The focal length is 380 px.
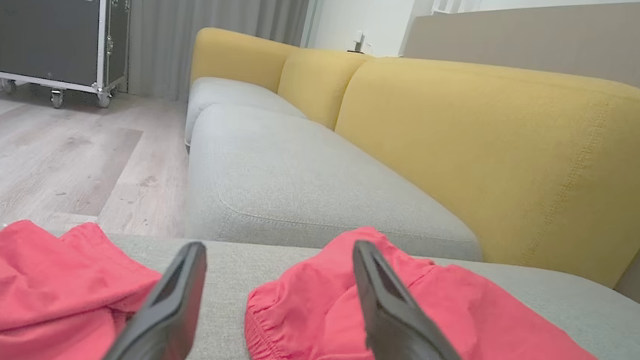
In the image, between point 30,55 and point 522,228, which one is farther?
point 30,55

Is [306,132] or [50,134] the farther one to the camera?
[50,134]

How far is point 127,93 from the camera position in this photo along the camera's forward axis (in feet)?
10.65

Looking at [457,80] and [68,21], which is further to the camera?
[68,21]

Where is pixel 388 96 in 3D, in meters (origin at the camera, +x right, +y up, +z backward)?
(0.232, 0.282, -1.352)

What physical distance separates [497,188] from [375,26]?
1.63 m

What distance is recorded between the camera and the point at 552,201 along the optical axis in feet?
2.42

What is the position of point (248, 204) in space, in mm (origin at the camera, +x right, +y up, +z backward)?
(-118, -41, -615)

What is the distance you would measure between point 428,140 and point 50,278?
989mm

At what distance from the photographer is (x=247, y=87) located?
2.33m

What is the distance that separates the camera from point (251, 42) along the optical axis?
270.5 cm

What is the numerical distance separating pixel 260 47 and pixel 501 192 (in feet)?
7.39

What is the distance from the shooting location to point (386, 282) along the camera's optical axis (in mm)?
90

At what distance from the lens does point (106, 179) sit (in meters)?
1.37

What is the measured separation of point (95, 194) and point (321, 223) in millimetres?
990

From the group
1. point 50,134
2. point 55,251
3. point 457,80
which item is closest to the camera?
point 55,251

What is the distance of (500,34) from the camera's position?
4.502 ft

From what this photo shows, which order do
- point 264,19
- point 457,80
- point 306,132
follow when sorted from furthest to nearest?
point 264,19 > point 306,132 > point 457,80

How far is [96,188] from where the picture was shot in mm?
1282

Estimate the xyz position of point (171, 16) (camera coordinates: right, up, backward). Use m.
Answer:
(-1.274, 1.404, -3.239)

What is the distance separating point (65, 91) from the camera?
2.45 metres

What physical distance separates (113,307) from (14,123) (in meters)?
2.09

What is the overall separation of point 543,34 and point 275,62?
1.85 metres
